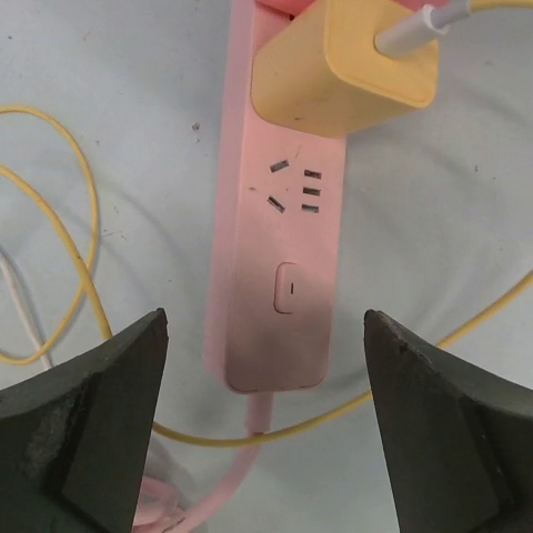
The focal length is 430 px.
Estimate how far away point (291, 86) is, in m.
0.130
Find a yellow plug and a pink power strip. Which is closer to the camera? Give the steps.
Yellow plug: pixel (322, 80), depth ≈ 11.9 cm
Pink power strip: pixel (280, 180), depth ≈ 15.3 cm
Comparison: 11.9 < 15.3
Closer: yellow plug
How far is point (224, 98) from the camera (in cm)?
16.6
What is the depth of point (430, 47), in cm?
12.4
